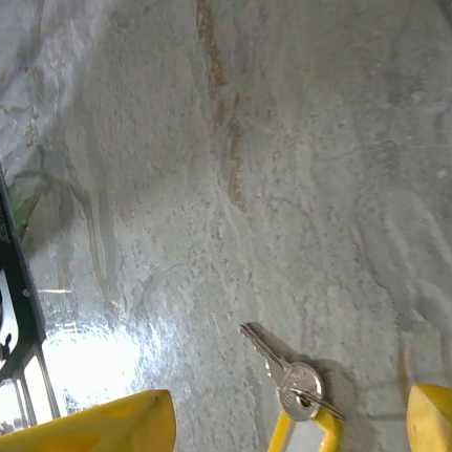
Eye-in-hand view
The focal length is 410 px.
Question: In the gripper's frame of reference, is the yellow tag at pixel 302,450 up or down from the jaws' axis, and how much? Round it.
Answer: 4 cm down

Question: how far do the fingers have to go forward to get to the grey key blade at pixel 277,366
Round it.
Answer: about 4 cm

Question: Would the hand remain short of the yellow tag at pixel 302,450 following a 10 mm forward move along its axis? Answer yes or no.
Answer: yes

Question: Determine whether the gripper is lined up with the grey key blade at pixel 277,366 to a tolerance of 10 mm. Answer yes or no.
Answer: no

